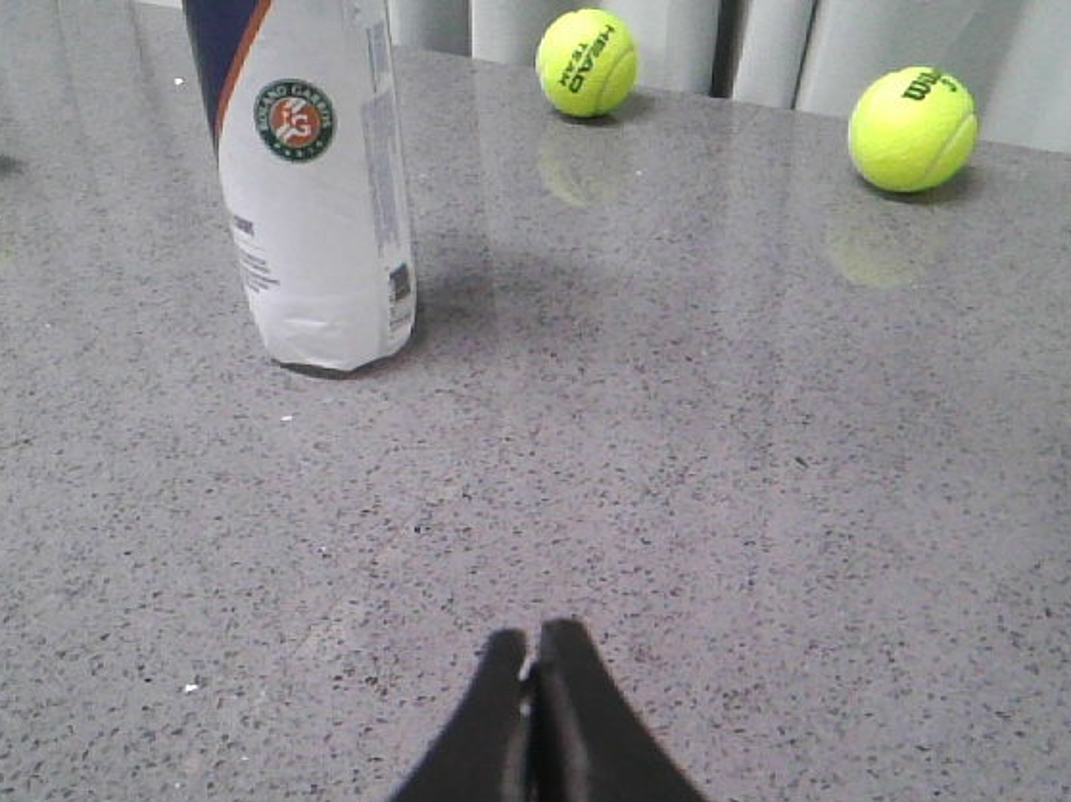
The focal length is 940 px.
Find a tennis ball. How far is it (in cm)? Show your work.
Pixel: (914, 119)
Edges: (912, 68), (912, 190)
Span in the image = 190 - 68 = 122 px
Real span: about 6.4 cm
Depth = focal length * real span / span in the image = 940 * 6.4 / 122 = 49.3 cm
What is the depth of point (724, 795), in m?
0.265
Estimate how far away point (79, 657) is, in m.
0.302
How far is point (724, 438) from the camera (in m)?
0.381
